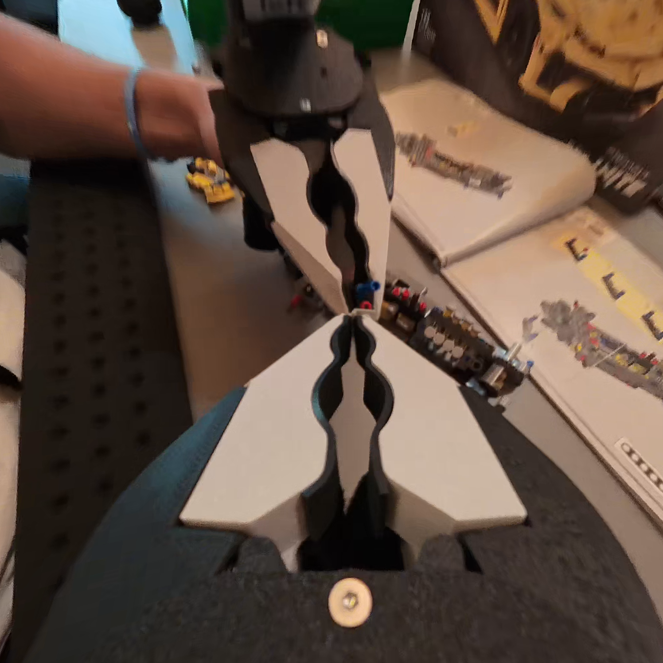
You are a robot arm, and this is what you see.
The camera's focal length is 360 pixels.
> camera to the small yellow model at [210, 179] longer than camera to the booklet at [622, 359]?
yes
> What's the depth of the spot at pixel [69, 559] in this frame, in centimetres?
Looks like 19.7 cm.
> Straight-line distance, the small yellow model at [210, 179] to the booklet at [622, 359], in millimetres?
Just about 415 mm.
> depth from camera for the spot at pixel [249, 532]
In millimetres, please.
The spot at pixel [249, 532] sits about 62 mm away.
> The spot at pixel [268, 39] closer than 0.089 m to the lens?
no
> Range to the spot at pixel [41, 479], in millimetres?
The spot at pixel [41, 479] sits about 219 mm away.
